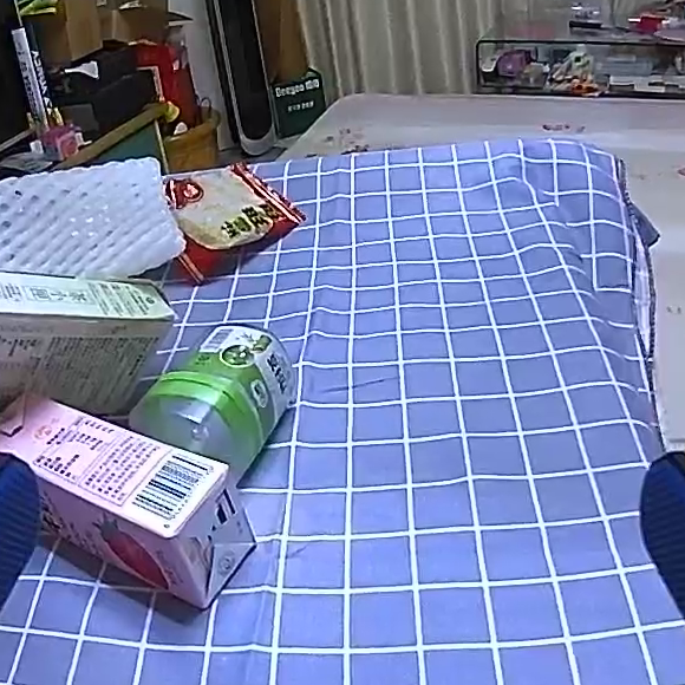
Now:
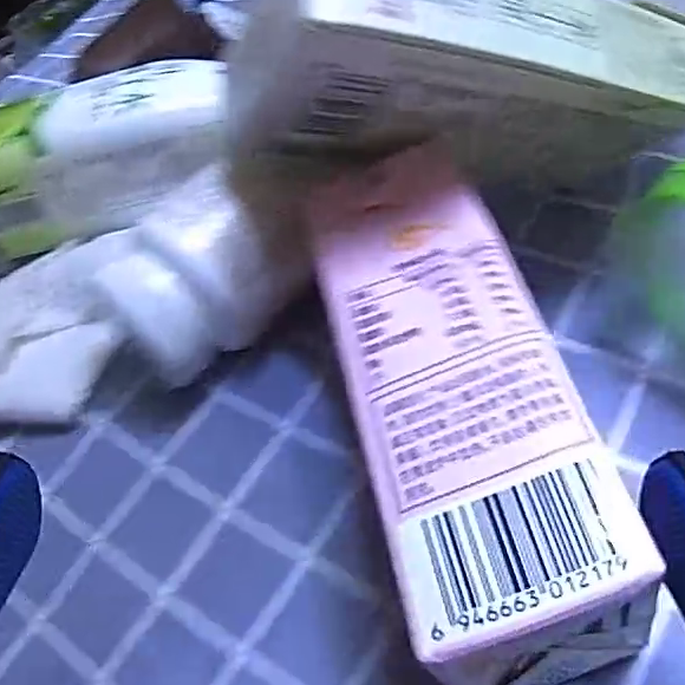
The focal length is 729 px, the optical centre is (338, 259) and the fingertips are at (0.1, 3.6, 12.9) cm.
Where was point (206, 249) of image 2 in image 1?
out of view
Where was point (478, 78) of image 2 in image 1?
[36, 330]
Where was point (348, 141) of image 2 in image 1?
out of view
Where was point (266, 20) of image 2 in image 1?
out of view
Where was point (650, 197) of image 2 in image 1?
[145, 398]
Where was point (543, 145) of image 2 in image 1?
[83, 376]
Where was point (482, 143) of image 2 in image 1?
[56, 389]
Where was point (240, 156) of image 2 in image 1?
out of view
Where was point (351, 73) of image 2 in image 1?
out of view
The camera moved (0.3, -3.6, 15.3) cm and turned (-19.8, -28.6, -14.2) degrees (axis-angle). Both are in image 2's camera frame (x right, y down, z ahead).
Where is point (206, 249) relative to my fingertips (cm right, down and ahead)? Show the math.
Same point in image 1: out of view, so can't triangulate
Depth ~ 18.5 cm
Right of the camera = (x - centre x) * depth / focal length = (206 - 338) * 18.5 / 729 = -3.3 cm
Down from the camera = (y - centre y) * depth / focal length = (249 - 259) * 18.5 / 729 = -0.3 cm
Offset = (right, down, depth) - fingertips = (-3.3, -0.3, 18.5) - (0.1, 3.6, 12.9) = (-3.4, -3.9, 5.6) cm
Would the fingertips close on that exact spot? no
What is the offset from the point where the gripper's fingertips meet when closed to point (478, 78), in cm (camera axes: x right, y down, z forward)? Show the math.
Same point in image 1: (36, 330)
Lens distortion: too large to triangulate
Depth ~ 15.1 cm
Right of the camera ~ 3.0 cm
Down from the camera ~ -3.9 cm
Offset = (right, down, depth) - fingertips = (3.0, -3.9, 15.1) - (0.1, 3.6, 12.9) = (2.9, -7.5, 2.2) cm
Would the fingertips close on that exact spot? no
